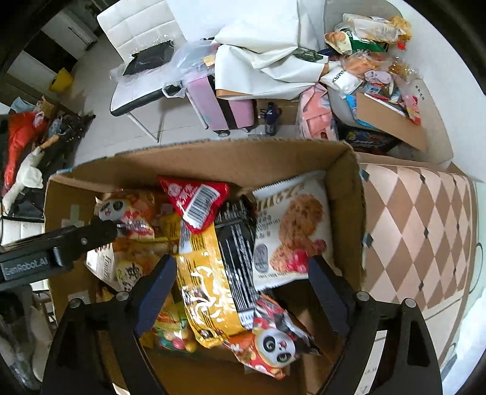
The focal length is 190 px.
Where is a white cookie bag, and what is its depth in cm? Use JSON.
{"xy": [292, 231], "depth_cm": 13.2}
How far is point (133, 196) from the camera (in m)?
0.16
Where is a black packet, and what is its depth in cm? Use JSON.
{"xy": [240, 252], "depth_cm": 15.9}
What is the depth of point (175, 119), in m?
1.01
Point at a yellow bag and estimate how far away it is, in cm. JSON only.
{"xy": [207, 279], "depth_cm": 15.9}
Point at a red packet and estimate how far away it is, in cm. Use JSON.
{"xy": [197, 200], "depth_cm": 15.7}
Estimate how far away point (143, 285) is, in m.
0.08
